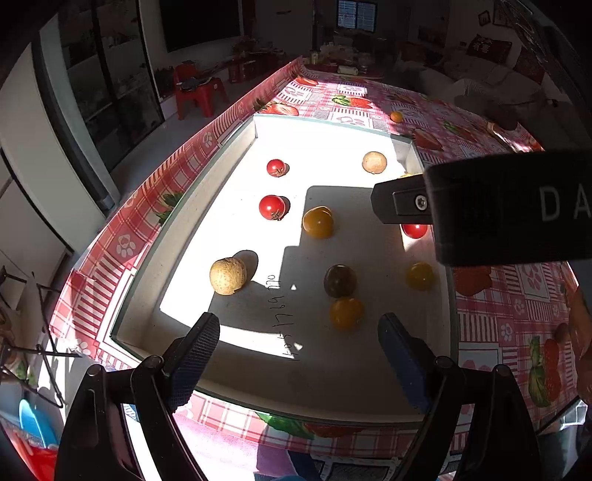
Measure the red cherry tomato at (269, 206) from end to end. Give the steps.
True size ~ 2.2 cm
Opposite edges: (259, 206), (285, 208)
Size in the image = sqrt((285 - 259)**2 + (208 - 206)**2) = 26 px
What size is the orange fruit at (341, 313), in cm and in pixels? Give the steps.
True size ~ 2.1 cm
Opposite edges: (329, 313), (363, 313)
Size in the image = 363 - 329 = 34 px
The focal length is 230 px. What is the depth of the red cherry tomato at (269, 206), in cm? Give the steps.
Depth = focal length * true size / size in the image = 230 * 2.2 / 26 = 19.5 cm
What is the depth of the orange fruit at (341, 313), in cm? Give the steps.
Depth = focal length * true size / size in the image = 230 * 2.1 / 34 = 14.2 cm
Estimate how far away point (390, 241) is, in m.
0.184
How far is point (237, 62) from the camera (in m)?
2.197
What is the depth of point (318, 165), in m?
0.241
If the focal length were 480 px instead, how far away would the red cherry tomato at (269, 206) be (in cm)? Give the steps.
Depth = focal length * true size / size in the image = 480 * 2.2 / 26 = 40.6 cm
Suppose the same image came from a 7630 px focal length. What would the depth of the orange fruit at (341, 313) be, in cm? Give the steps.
Depth = focal length * true size / size in the image = 7630 * 2.1 / 34 = 471.3 cm
